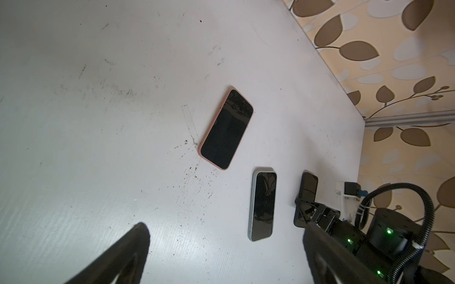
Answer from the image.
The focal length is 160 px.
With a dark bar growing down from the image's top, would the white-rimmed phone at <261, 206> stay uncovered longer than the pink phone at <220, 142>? Yes.
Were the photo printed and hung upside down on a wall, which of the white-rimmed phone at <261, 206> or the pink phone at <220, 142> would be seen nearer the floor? The pink phone.
